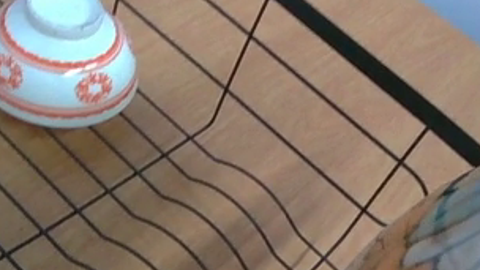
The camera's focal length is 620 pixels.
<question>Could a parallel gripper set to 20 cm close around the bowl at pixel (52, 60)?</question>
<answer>yes</answer>
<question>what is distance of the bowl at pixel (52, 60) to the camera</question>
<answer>about 40.0 cm</answer>
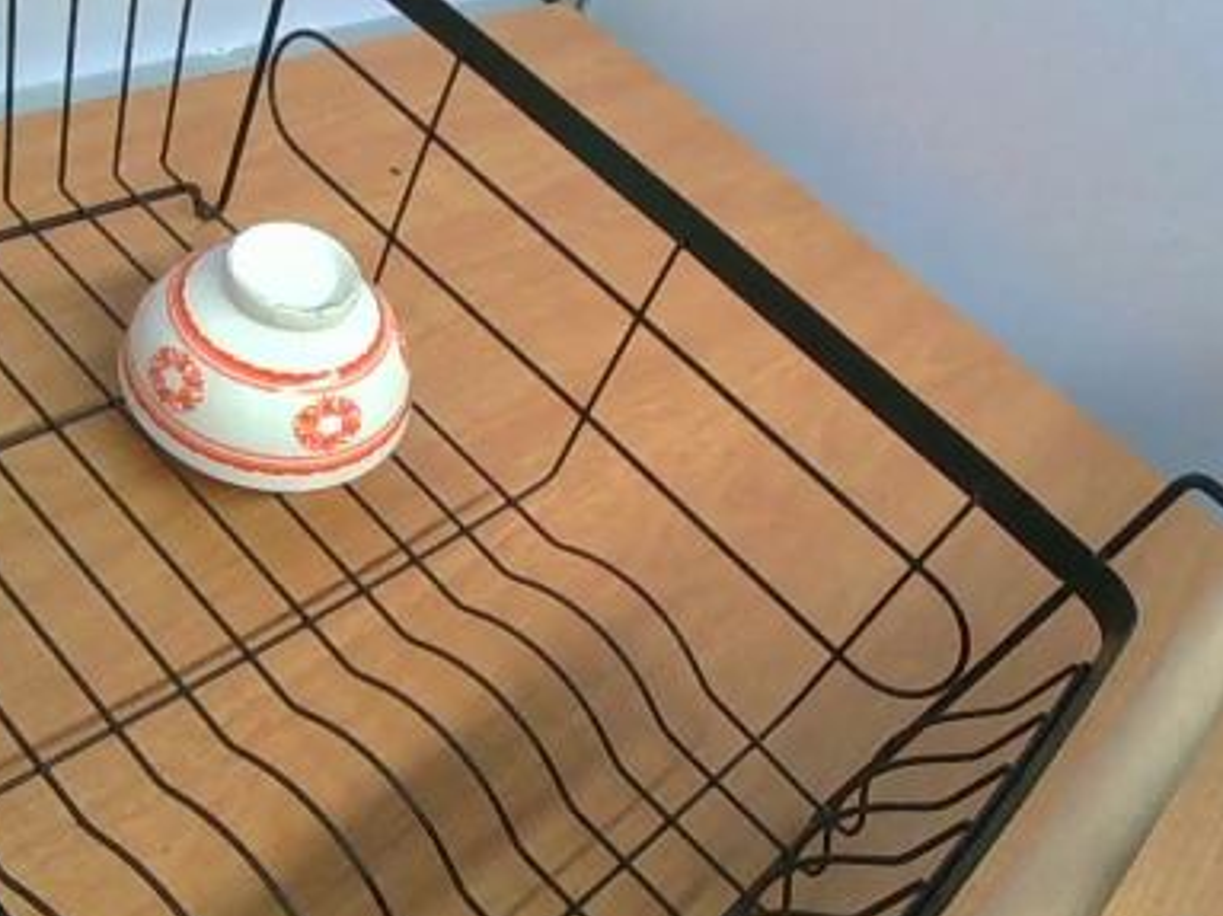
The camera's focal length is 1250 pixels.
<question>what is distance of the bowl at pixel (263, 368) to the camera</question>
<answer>about 43.9 cm</answer>
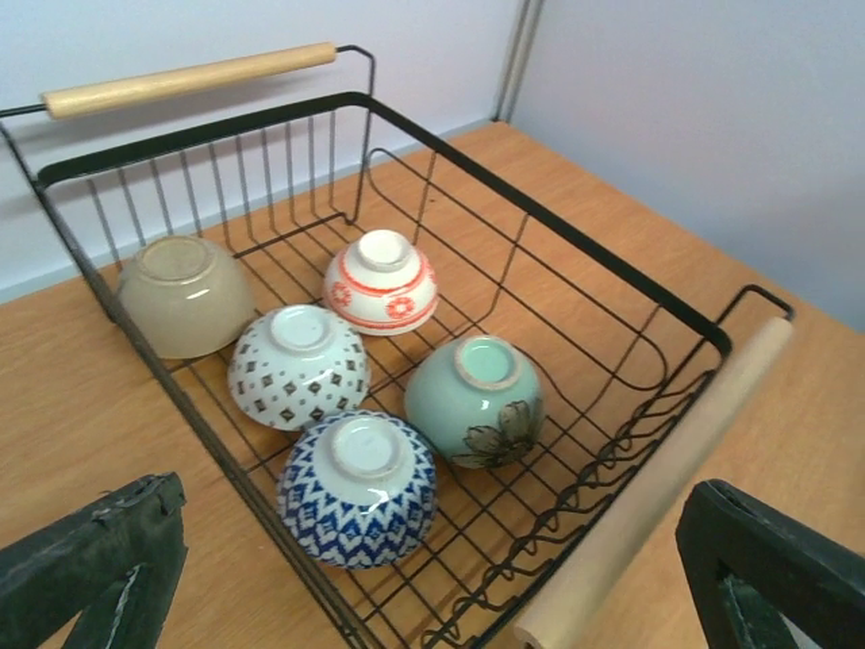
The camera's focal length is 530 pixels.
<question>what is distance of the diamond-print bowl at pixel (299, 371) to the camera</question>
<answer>about 39.8 cm</answer>
